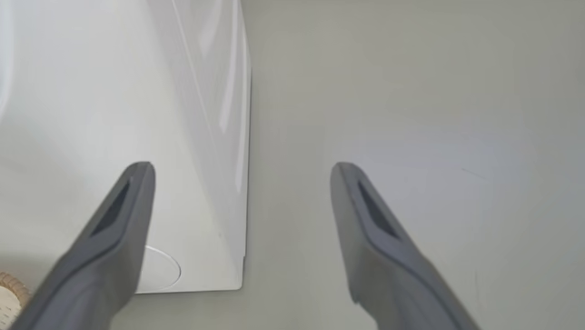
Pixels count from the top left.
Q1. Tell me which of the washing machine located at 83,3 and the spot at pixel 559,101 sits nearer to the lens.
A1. the washing machine located at 83,3

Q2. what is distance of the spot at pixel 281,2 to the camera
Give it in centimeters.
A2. 88.9 centimeters

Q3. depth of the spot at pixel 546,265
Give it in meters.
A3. 0.495 meters

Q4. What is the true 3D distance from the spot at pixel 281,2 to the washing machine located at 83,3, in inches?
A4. 28.3 inches

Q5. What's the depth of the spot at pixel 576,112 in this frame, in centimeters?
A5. 62.4 centimeters

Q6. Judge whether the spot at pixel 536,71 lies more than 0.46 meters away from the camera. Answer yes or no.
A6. yes

